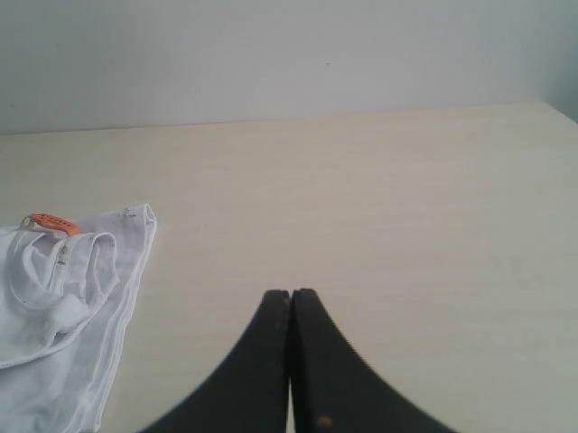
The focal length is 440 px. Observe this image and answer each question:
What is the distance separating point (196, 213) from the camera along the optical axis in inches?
18.49

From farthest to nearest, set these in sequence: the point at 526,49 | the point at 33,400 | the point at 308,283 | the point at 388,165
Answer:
the point at 526,49 > the point at 388,165 > the point at 308,283 > the point at 33,400

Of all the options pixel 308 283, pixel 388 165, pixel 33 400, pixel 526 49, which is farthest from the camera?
pixel 526 49

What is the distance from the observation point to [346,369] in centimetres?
7.8

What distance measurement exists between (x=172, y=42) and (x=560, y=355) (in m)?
0.536

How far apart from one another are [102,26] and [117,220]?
0.933 ft

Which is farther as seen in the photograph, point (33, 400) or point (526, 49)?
point (526, 49)

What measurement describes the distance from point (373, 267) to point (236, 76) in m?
0.359

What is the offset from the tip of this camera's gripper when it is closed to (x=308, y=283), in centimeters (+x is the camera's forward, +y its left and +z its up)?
(25.5, -1.6, -3.8)

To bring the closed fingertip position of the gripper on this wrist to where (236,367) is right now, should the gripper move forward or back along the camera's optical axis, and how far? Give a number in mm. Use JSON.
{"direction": "back", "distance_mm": 41}

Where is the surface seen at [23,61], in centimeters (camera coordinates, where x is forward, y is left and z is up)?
(58.9, 34.6, 18.0)

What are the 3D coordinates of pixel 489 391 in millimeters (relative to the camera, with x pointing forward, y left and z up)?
(289, -129, -124)

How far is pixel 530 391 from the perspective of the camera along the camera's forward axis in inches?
11.35

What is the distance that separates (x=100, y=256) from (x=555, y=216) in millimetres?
434

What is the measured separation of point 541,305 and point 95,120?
1.956 ft

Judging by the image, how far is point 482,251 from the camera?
0.402 meters

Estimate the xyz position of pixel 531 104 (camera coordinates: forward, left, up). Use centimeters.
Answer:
(67.5, -36.6, 14.3)

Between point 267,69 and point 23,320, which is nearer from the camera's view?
point 23,320

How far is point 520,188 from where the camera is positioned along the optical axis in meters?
0.486

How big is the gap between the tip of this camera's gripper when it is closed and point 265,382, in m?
0.047

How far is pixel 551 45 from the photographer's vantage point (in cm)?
62.1

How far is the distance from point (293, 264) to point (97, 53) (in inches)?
15.93

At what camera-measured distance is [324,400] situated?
68 mm

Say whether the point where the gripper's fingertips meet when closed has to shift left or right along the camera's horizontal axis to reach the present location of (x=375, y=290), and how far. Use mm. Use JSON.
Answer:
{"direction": "right", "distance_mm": 70}

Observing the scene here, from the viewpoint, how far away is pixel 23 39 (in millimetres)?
570

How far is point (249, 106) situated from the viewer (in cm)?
65.3

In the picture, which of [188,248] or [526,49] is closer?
[188,248]
